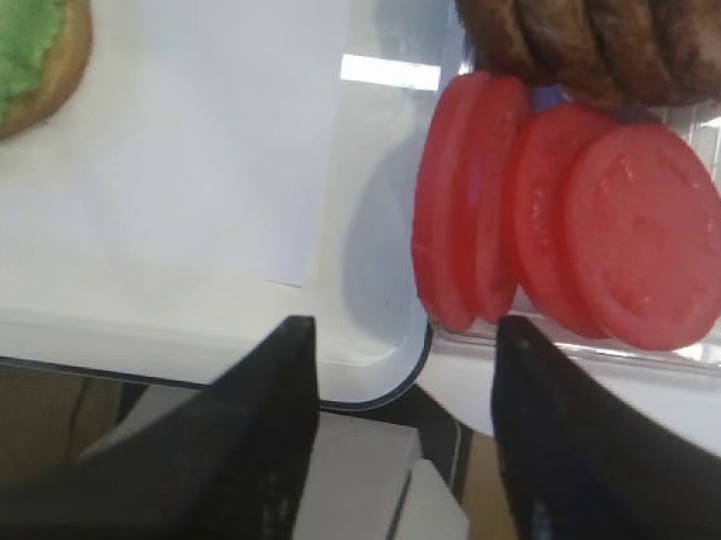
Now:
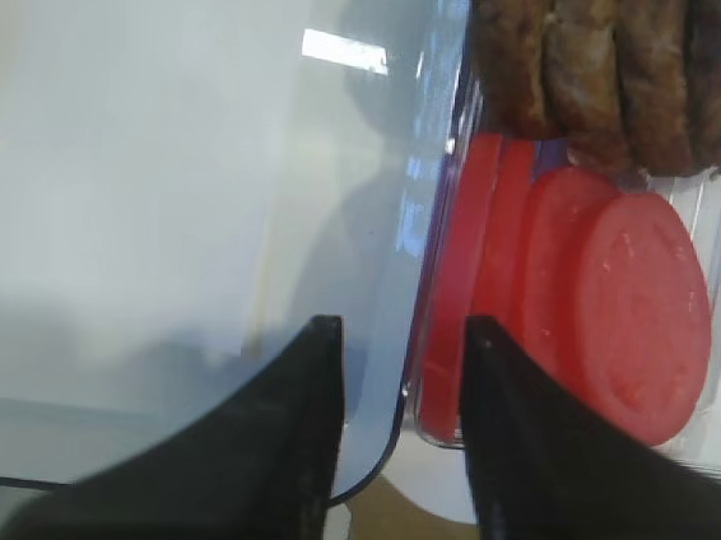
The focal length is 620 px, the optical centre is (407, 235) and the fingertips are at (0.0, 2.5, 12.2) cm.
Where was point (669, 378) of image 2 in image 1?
[682, 294]
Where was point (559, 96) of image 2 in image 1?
[536, 36]
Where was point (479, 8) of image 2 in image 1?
out of view
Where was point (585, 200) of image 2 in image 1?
[581, 132]
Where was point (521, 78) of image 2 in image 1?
[496, 23]
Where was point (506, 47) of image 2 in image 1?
out of view
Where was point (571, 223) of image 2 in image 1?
[568, 152]
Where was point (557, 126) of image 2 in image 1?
[544, 67]
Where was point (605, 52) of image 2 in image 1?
out of view
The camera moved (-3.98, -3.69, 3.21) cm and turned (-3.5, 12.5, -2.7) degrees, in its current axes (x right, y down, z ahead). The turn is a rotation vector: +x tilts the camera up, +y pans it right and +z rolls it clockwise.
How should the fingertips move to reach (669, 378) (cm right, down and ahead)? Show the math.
Same point in image 1: (682, 294)
Lens distortion: small
Corrected for the turn = (682, 294) rotated by (3.5, -12.5, 2.7) degrees = (530, 262)
Parallax in x = 530 - 669 = -139 px
Pixels from centre = 530 - 407 = 123 px
Depth = (focal length · move right - pixels from centre · move ahead) / parallax = (620 · (-3.98) - 123 · 3.21) / (-139) = (-2467.6 - 394.83) / (-139) = -2862.43 / (-139) = 20.6 cm
Right of the camera = (x - centre x) · depth / focal length = (669 - 407) · 20.6 / 620 = 8.7 cm
Down from the camera = (y - centre y) · depth / focal length = (378 - 235) · 20.6 / 620 = 4.8 cm
Offset = (right, down, depth) - fingertips = (8.7, 4.8, 20.6) - (0.0, 2.5, 12.2) = (8.7, 2.3, 8.4) cm
Would closing now pinch that exact spot? no
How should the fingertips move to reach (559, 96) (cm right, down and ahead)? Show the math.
Same point in image 1: (536, 36)
Lens distortion: small
Corrected for the turn = (536, 36) rotated by (3.5, -12.5, 2.7) degrees = (410, 2)
Parallax in x = 410 - 559 = -149 px
Pixels from centre = 410 - 407 = 3 px
Depth = (focal length · move right - pixels from centre · move ahead) / parallax = (620 · (-3.98) - 3 · 3.21) / (-149) = (-2467.6 - 9.63) / (-149) = -2477.23 / (-149) = 16.6 cm
Right of the camera = (x - centre x) · depth / focal length = (559 - 407) · 16.6 / 620 = 4.1 cm
Down from the camera = (y - centre y) · depth / focal length = (96 - 235) · 16.6 / 620 = -3.7 cm
Offset = (right, down, depth) - fingertips = (4.1, -3.7, 16.6) - (0.0, 2.5, 12.2) = (4.1, -6.2, 4.4) cm
Would closing now pinch that exact spot? no
